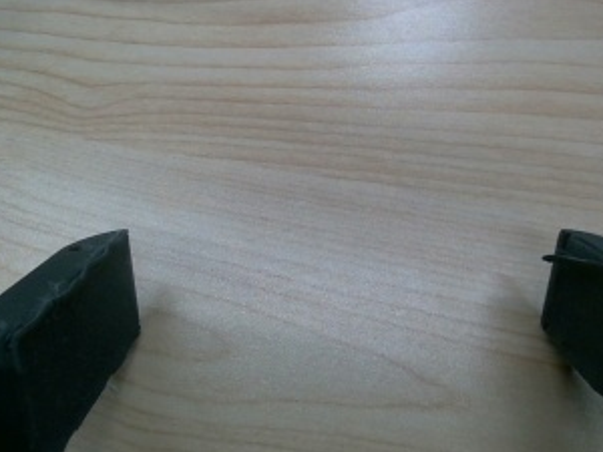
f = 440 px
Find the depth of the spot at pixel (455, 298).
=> 117 mm
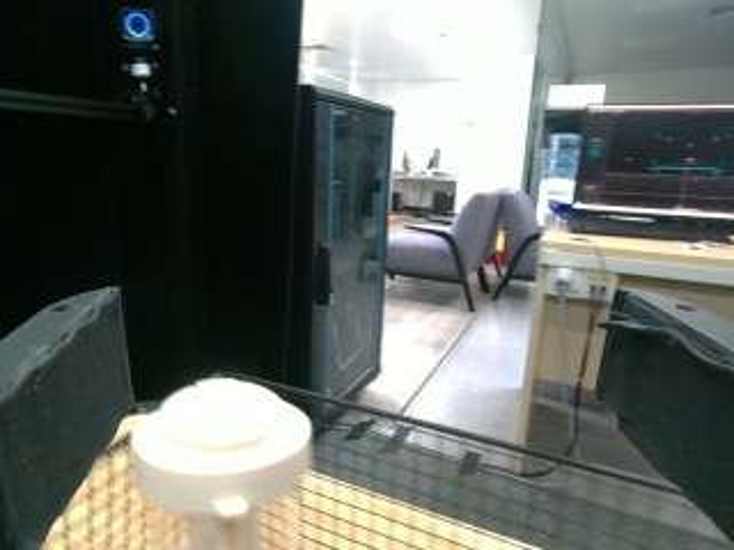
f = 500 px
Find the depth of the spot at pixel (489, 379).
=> 2305 mm
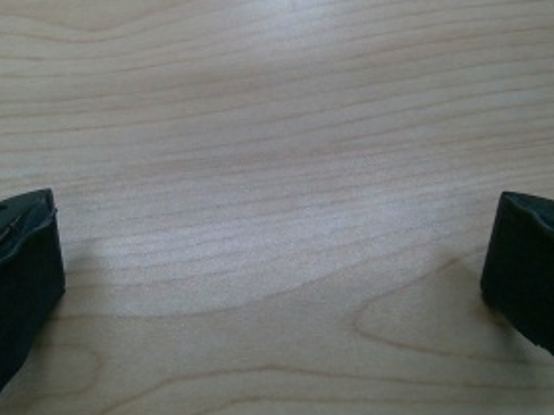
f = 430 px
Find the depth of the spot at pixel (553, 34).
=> 173 mm
